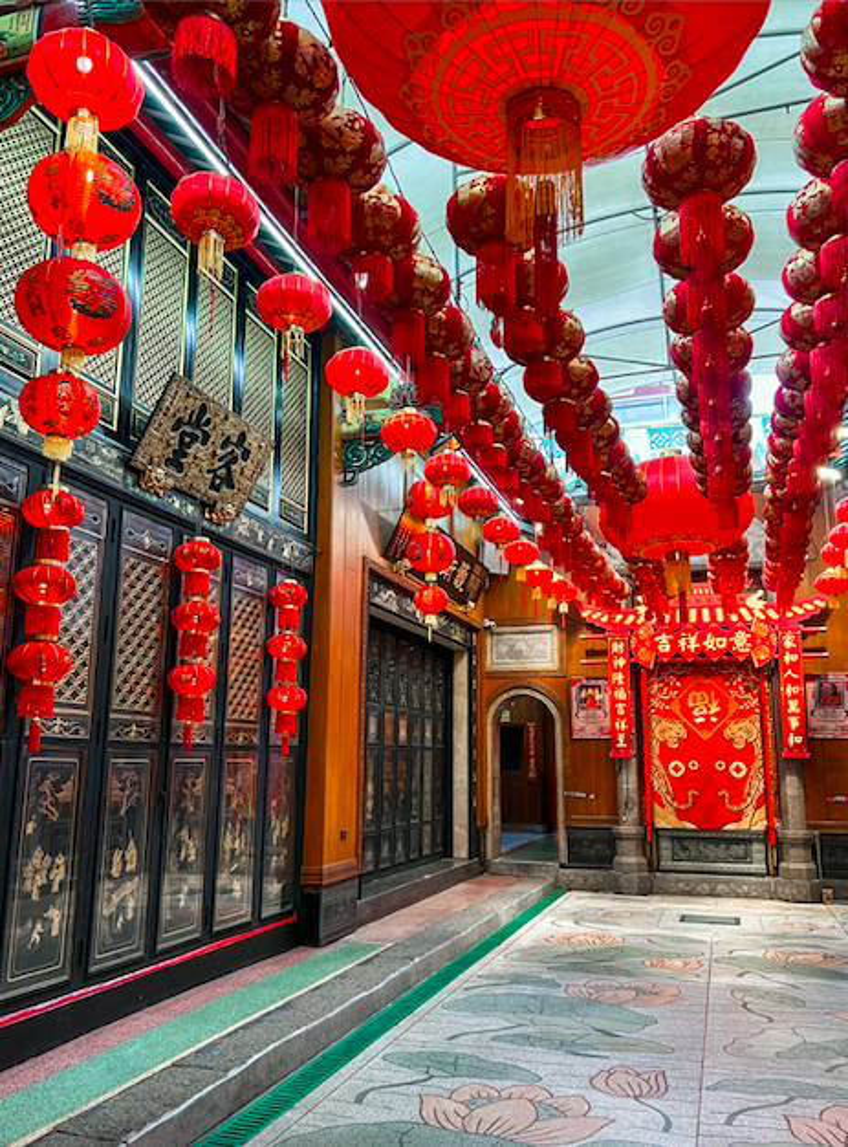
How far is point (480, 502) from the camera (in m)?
6.855
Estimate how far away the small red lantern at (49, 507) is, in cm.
359.8
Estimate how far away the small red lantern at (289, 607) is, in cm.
595.7
